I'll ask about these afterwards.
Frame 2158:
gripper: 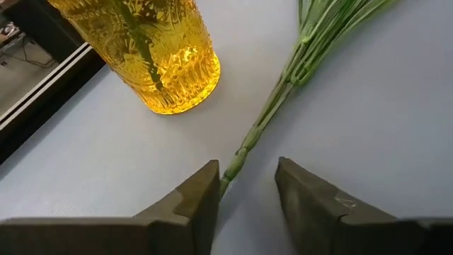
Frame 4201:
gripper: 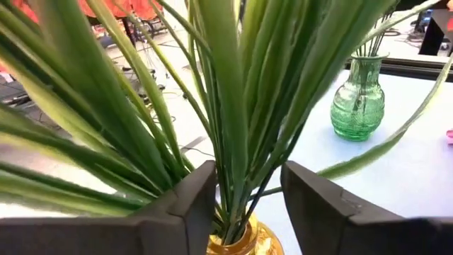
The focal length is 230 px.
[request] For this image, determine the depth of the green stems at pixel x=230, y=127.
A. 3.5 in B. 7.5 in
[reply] A
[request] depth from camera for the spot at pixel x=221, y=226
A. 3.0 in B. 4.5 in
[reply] B
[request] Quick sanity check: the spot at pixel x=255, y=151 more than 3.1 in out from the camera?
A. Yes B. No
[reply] A
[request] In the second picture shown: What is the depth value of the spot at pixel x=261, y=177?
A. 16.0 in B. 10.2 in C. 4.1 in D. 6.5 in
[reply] C
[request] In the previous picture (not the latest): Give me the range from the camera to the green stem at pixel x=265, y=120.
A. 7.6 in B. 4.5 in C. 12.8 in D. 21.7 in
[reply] B
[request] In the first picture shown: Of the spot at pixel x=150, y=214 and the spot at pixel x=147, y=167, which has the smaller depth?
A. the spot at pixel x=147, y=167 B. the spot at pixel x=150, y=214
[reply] B
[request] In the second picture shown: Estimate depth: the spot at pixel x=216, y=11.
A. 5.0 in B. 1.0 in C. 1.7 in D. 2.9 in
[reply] D
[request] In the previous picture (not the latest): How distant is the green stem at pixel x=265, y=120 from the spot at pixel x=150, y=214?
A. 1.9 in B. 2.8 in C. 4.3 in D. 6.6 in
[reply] B
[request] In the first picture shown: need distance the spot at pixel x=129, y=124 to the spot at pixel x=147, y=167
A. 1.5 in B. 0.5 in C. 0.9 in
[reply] A
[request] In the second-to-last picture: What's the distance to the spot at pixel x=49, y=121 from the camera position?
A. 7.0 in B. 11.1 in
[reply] A
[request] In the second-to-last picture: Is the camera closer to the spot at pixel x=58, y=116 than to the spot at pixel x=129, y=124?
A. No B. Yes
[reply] A
